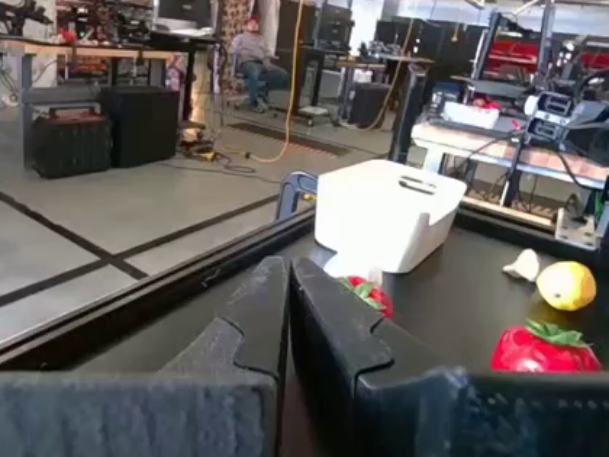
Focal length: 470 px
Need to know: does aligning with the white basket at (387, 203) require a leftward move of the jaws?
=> no
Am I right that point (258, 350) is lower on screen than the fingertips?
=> yes
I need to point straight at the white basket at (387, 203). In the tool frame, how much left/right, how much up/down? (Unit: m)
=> right by 0.144 m, then down by 0.128 m
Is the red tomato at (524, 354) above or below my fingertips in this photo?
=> below
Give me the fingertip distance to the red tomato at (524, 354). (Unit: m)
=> approx. 0.301 m
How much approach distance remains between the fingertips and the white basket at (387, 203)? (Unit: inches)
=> approx. 15.6 in
